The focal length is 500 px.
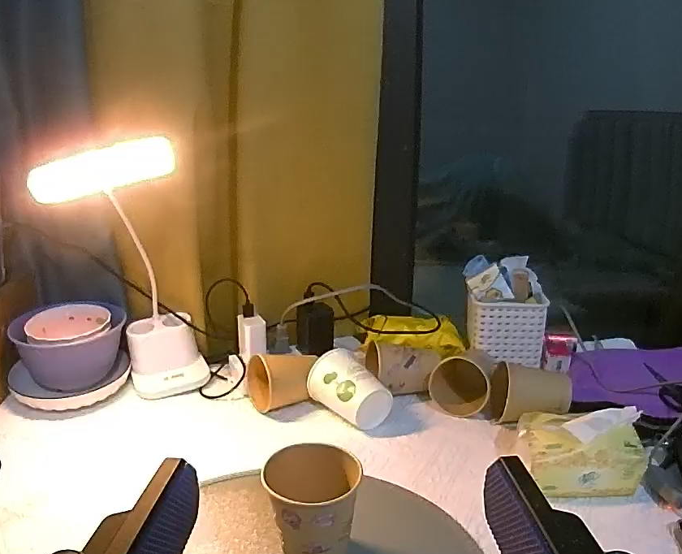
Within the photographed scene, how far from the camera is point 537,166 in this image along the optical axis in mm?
765

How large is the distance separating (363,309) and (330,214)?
14.9 centimetres

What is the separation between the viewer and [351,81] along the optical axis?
1.879 ft

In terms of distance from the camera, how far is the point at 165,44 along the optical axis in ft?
1.702

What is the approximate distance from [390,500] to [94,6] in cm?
63.6

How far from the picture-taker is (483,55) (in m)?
0.694

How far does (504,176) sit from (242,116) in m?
0.414

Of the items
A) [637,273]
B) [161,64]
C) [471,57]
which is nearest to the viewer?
[161,64]

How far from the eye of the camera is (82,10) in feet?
1.596

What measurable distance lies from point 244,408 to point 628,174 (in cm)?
79.0

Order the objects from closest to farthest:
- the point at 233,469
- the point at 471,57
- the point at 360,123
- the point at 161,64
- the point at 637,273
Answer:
the point at 233,469 < the point at 161,64 < the point at 360,123 < the point at 471,57 < the point at 637,273

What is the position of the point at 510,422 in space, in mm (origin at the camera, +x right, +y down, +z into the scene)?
(197, 165, 538)

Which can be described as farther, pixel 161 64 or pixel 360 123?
pixel 360 123

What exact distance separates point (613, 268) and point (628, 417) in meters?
0.542

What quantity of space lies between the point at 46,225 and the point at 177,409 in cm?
33.4

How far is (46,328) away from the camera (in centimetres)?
58.0

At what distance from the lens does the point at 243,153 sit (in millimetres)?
600

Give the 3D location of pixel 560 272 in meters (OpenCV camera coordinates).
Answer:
(0.390, -0.014, 0.832)

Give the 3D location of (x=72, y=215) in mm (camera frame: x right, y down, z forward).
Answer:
(-364, -91, 610)

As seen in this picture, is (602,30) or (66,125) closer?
(66,125)

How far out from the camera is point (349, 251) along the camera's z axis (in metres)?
0.668

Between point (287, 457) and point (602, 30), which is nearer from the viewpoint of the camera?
point (287, 457)

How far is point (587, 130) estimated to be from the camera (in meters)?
0.776
